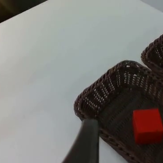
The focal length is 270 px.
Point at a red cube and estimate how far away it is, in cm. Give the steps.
Location: (148, 126)
Edges: (146, 109), (150, 144)
Size in the image = √((150 − 146)² + (144 − 109)²) = 35 px
Real size ≈ 7.0 cm
Depth = focal length × real size / size in the image = 270 × 7.0 / 35 = 54.0 cm
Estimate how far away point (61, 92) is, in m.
0.67
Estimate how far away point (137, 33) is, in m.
0.79
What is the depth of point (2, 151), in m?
0.57
